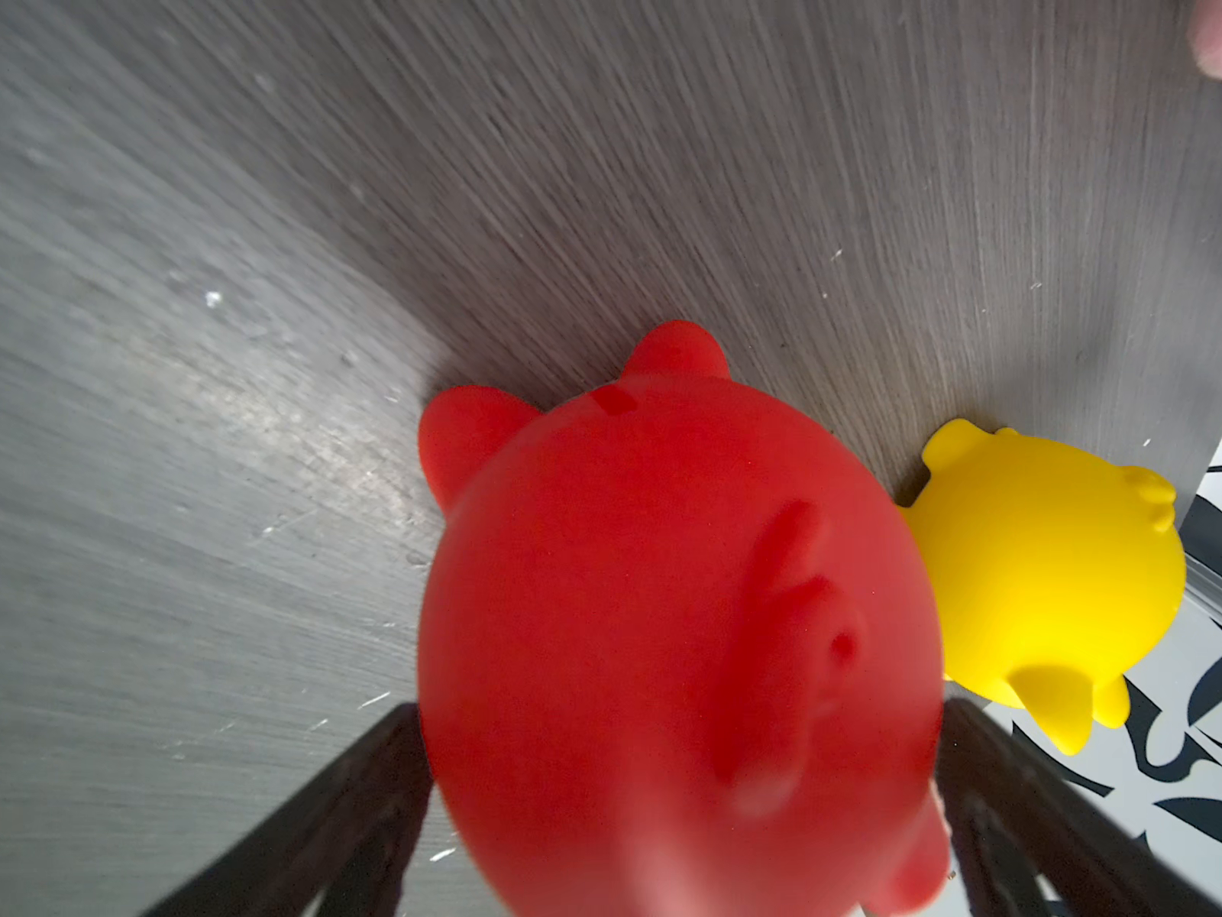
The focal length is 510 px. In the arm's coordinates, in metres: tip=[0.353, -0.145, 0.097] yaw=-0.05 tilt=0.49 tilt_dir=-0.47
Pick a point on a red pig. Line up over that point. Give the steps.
Red pig: at (681, 657)
Spot straight below the gripper: (552, 459)
Gap right in the picture: about -0.001 m
Gap up in the picture: about 0.032 m (as if seen from straight overhead; perspective puts the point's pixel below the landing spot)
Picture right, in the arm's axes = (cos(yaw), sin(yaw)) = (cos(-0.05), sin(-0.05)) = (0.999, -0.050)
Picture up, in the arm's axes = (-sin(yaw), cos(yaw)) = (0.050, 0.999)
Move = gap right * picture right + gap up * picture up = -0.001 * (0.999, -0.050) + 0.032 * (0.050, 0.999) = (0.001, 0.032) m
Target = tip + move = (0.353, -0.145) + (0.001, 0.032) = (0.354, -0.113) m
Distance to move = sqrt(0.001^2 + 0.032^2) = 0.032 m
Already lined up (within 0.02 m)? 0.032 >= 0.02, so no
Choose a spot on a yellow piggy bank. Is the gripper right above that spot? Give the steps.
Yellow piggy bank: at (1042, 529)
Spot straight below the gripper: (552, 459)
Gap right in the picture: about 0.168 m
Gap up in the picture: about -0.048 m
Picture right, in the arm's axes = (cos(yaw), sin(yaw)) = (cos(-0.05), sin(-0.05)) = (0.999, -0.050)
Picture up, in the arm's axes = (-sin(yaw), cos(yaw)) = (0.050, 0.999)
Move = gap right * picture right + gap up * picture up = 0.168 * (0.999, -0.050) + (-0.048) * (0.050, 0.999) = (0.165, -0.056) m
Target = tip + move = (0.353, -0.145) + (0.165, -0.056) = (0.518, -0.201) m
Distance to move = sqrt(0.165^2 + (-0.056)^2) = 0.174 m
Lined up (within 0.02 m)? 0.174 >= 0.02, so no
